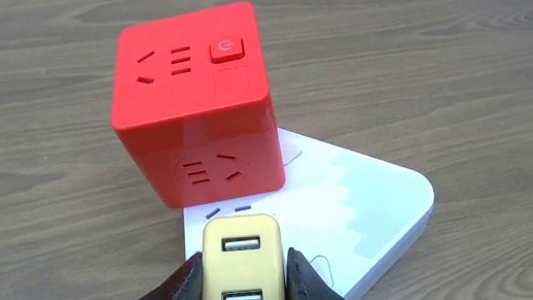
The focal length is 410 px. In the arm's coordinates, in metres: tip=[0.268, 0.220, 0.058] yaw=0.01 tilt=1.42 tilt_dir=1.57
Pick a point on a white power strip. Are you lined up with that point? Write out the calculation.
White power strip: at (350, 208)
Where the gripper would land if lowered vertically: (248, 263)
Error right in the image ≈ 0.042 m
Error up in the image ≈ 0.027 m
Image right, in the arm's axes = (cos(yaw), sin(yaw)) = (cos(0.01), sin(0.01)) = (1.000, 0.010)
Image up, in the arm's axes = (-sin(yaw), cos(yaw)) = (-0.010, 1.000)
Move = error right · image right + error up · image up = 0.042 · (1.000, 0.010) + 0.027 · (-0.010, 1.000) = (0.042, 0.027) m
Target = tip + move = (0.268, 0.220) + (0.042, 0.027) = (0.310, 0.247) m
Distance to move = √(0.042² + 0.027²) = 0.050 m
Lined up (within 0.02 m)? 0.050 ≥ 0.02, so no
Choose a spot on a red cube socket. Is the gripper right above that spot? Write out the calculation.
Red cube socket: at (194, 121)
Where the gripper would land if lowered vertically: (248, 263)
Error right in the image ≈ -0.019 m
Error up in the image ≈ 0.033 m
Image right, in the arm's axes = (cos(yaw), sin(yaw)) = (cos(0.01), sin(0.01)) = (1.000, 0.010)
Image up, in the arm's axes = (-sin(yaw), cos(yaw)) = (-0.010, 1.000)
Move = error right · image right + error up · image up = -0.019 · (1.000, 0.010) + 0.033 · (-0.010, 1.000) = (-0.019, 0.033) m
Target = tip + move = (0.268, 0.220) + (-0.019, 0.033) = (0.249, 0.253) m
Distance to move = √((-0.019)² + 0.033²) = 0.038 m
Lined up (within 0.02 m)? 0.038 ≥ 0.02, so no
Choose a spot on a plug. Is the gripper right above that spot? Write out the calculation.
Plug: at (243, 296)
Where the gripper would land if lowered vertically: (248, 263)
Error right in the image ≈ -0.002 m
Error up in the image ≈ -0.019 m
Image right, in the arm's axes = (cos(yaw), sin(yaw)) = (cos(0.01), sin(0.01)) = (1.000, 0.010)
Image up, in the arm's axes = (-sin(yaw), cos(yaw)) = (-0.010, 1.000)
Move = error right · image right + error up · image up = -0.002 · (1.000, 0.010) + (-0.019) · (-0.010, 1.000) = (-0.002, -0.019) m
Target = tip + move = (0.268, 0.220) + (-0.002, -0.019) = (0.266, 0.201) m
Distance to move = √((-0.002)² + (-0.019)²) = 0.019 m
Lined up (within 0.02 m)? 0.019 < 0.02, so yes
